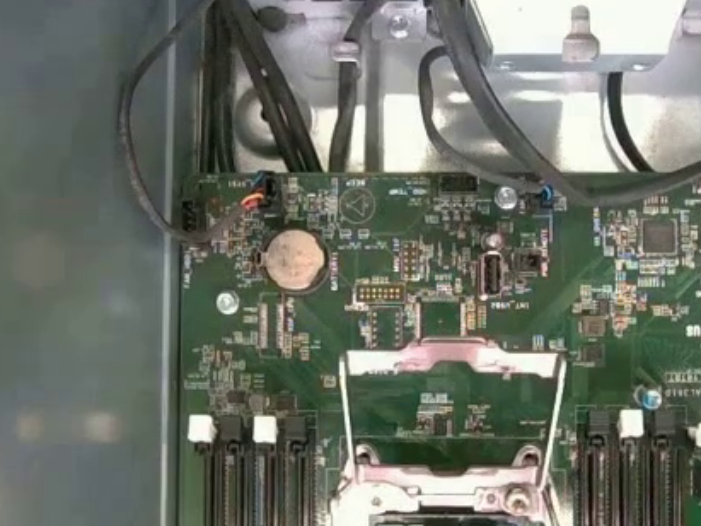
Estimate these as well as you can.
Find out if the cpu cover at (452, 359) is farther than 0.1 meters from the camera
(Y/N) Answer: Y
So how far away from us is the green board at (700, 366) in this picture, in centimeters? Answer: ~21.4 centimeters
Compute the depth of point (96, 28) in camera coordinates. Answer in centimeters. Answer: ~18.7 centimeters
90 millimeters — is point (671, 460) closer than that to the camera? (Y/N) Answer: N
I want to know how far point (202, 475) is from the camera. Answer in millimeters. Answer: ~230 millimeters
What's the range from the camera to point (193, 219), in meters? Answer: ~0.231 meters
